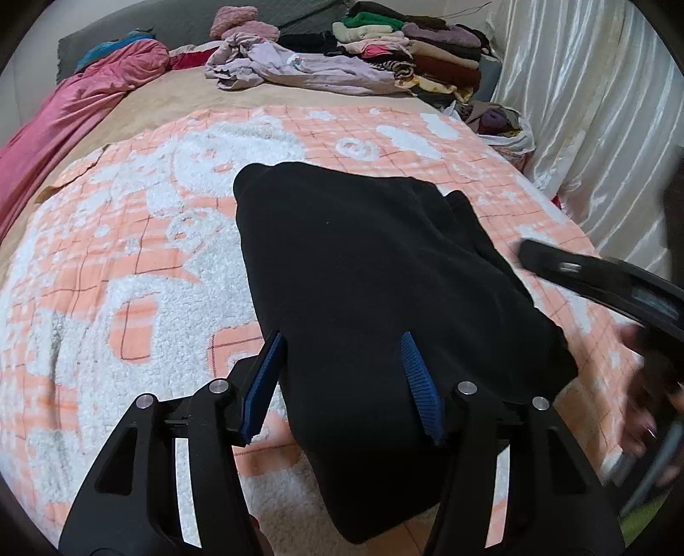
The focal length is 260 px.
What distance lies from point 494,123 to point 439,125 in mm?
941

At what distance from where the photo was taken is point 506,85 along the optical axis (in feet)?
3.77

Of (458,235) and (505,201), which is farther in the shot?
(505,201)

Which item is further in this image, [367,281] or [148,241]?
[148,241]

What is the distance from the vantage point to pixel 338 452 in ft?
0.28

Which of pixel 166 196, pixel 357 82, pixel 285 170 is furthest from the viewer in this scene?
pixel 357 82

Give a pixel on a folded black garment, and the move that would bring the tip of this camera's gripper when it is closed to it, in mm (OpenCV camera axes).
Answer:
[367, 273], offset (14, -34, 13)

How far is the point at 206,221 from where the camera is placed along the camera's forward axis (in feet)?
0.76

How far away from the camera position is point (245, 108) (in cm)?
44.1

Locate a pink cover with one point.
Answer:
[72,111]

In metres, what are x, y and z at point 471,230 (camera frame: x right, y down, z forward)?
(0.119, -0.039, 0.218)

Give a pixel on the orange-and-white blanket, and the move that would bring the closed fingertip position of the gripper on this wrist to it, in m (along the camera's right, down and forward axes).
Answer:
(128, 239), offset (-0.213, -0.068, 0.068)

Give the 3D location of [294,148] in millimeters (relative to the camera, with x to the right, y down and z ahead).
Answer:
(-66, -172, 334)

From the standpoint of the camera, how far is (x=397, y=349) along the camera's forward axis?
11.4 centimetres

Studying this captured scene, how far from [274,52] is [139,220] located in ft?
2.57

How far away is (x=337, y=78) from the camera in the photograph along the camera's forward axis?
1.892 ft

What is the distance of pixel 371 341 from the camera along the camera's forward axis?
0.12 metres

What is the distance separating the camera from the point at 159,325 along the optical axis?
160mm

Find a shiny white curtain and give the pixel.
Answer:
(599, 119)

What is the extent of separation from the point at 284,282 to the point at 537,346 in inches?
6.51

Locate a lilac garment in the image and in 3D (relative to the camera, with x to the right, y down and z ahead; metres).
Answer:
(299, 64), at (-0.136, -0.666, 0.641)

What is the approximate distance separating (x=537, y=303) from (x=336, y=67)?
0.79 meters
